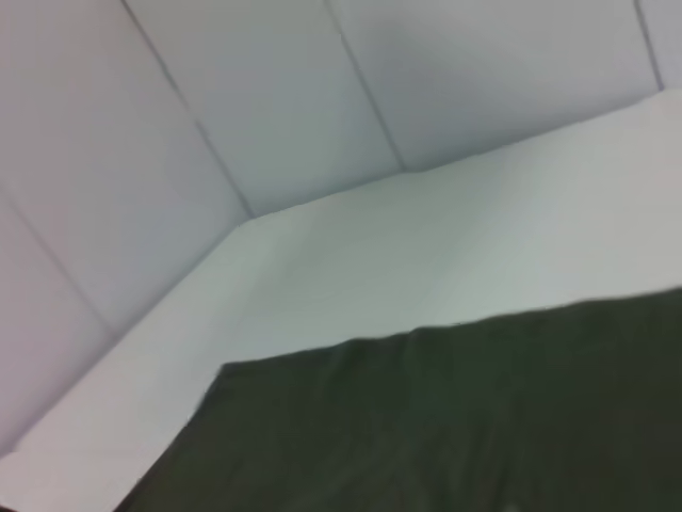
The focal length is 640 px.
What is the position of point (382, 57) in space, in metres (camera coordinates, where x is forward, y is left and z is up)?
(1.012, -0.055, 0.315)

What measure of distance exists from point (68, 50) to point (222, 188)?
367mm

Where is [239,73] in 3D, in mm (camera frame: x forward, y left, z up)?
(1156, 192, 331)

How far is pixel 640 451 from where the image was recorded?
0.394 metres

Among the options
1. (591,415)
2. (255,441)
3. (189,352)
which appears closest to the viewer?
(591,415)

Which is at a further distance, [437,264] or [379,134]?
[379,134]

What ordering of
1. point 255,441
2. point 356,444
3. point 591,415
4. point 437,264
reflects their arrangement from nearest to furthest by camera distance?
point 591,415 < point 356,444 < point 255,441 < point 437,264

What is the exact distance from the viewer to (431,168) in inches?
42.11

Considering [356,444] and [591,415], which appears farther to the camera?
[356,444]

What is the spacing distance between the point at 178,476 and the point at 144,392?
0.803ft

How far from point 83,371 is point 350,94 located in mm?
616

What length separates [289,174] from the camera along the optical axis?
1.229 meters

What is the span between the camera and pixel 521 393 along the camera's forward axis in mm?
489

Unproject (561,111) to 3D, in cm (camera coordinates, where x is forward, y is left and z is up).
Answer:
(92.9, -30.6, 21.1)

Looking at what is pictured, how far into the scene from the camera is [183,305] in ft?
3.469

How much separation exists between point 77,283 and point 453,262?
62.2 centimetres

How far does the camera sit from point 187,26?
1153mm

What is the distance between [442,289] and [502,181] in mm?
241

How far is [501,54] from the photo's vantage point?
0.926 m

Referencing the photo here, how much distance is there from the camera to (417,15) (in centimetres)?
95.2

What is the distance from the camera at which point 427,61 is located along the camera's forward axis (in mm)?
980

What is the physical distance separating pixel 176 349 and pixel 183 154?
46.7 centimetres

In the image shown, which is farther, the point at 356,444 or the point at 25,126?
the point at 25,126
